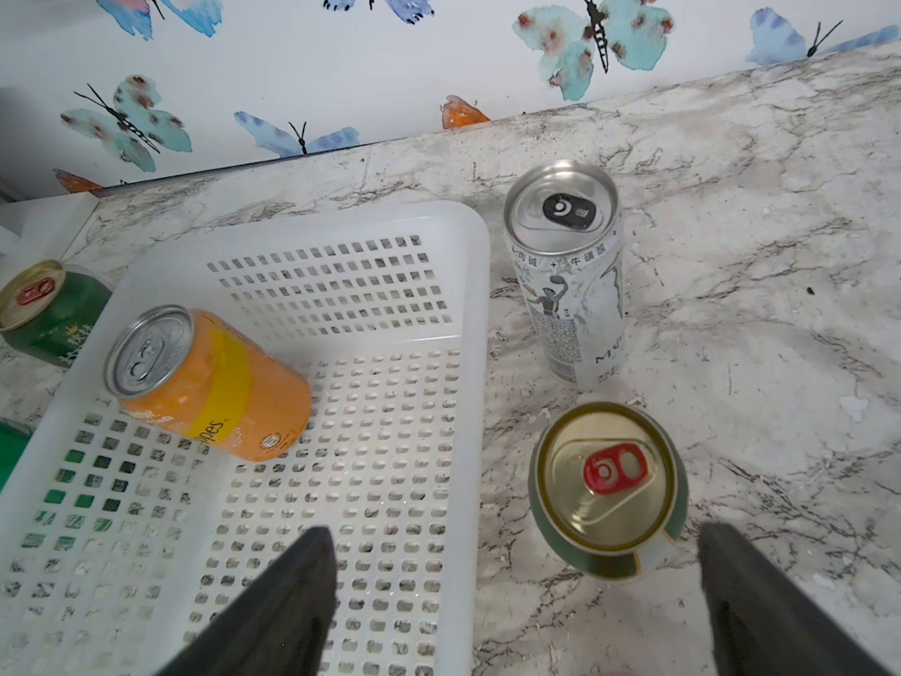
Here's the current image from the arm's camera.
how far do I still have to push forward to be even with the orange can at (190, 376)
Report lengths in cm. Just the number.
=> 13.2
Ignoring left-right and up-down, how far ahead of the fingers along the gripper's pointing direction is the white basket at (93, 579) (cm)? Just the number.
=> 9.4
The orange can at (190, 376) is on the left or the right of the end effector?
=> left
Is the gold-topped green can at (607, 471) within a radius of 16 cm around the gripper fingertips? Reply YES or NO.
=> YES
From the tips of the fingers, how far forward along the approach axis is the silver can at (563, 218) (cm)? Just the number.
=> 13.4
How much higher or lower than the tool line is the white basket, as seen by the wrist camera (cm)? Just the number. Use signs: + is up.
=> -15.4
